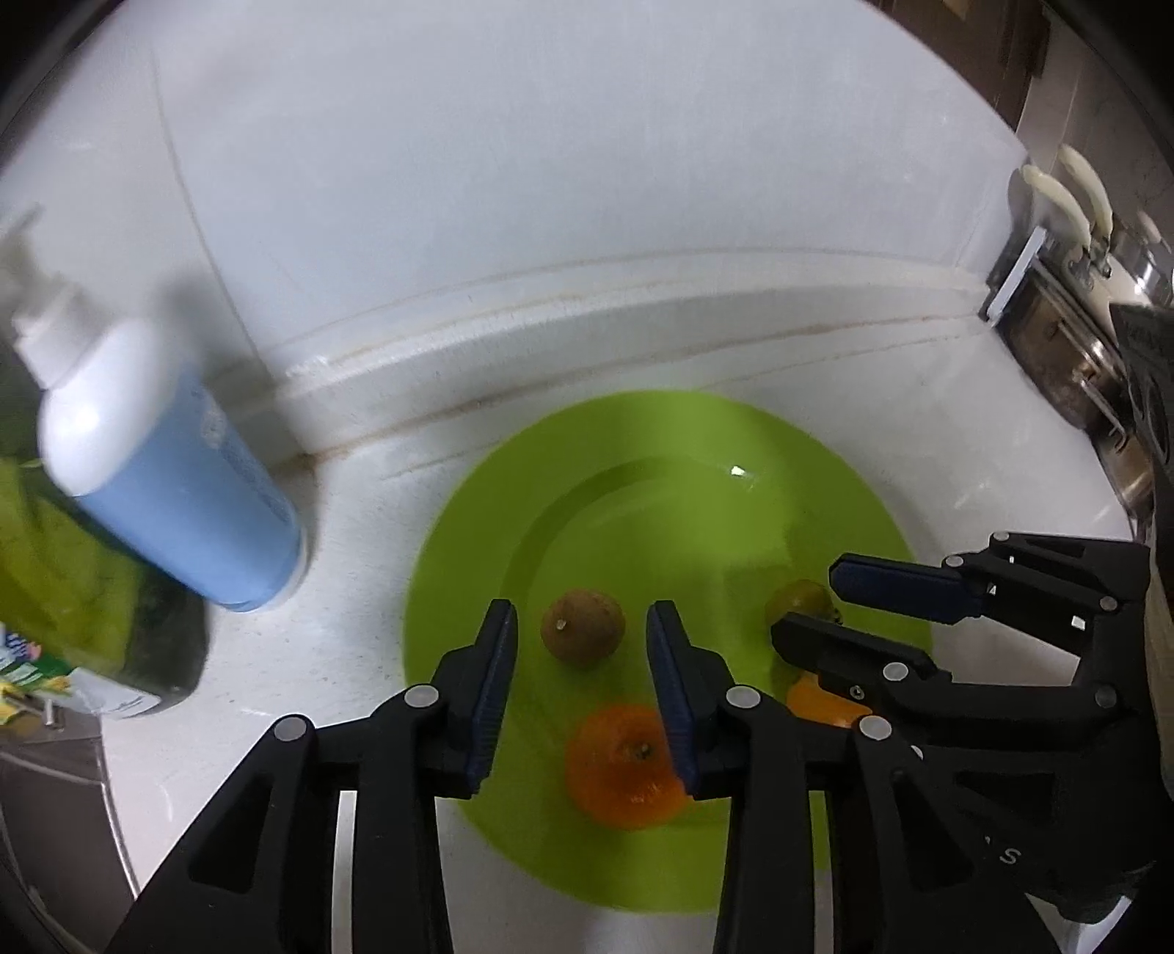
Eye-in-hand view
Relative to the greenish fruit at pixel (799,599), where is the orange at pixel (624,764) along the camera's left/right, up/down and forward/back axes?
Options: right by 0.070 metres, then up by 0.037 metres, then back by 0.042 metres | left by 0.070 metres, then down by 0.037 metres, then back by 0.042 metres | right by 0.070 metres, then down by 0.037 metres, then back by 0.042 metres | left by 0.070 metres, then up by 0.037 metres, then back by 0.042 metres
Answer: left by 0.070 metres, then down by 0.037 metres, then back by 0.042 metres
Left or right: which way does the greenish fruit at pixel (799,599) travel to reach the brown round fruit at pixel (582,627) in this shot?
Options: left | right
Answer: left
Toward the brown round fruit at pixel (582,627), does the green plate at pixel (660,439) need to move up or down in the image?
Options: down | up
Answer: down
width of the brown round fruit at pixel (582,627) less than 0.07 metres?
Options: No | Yes
Answer: Yes
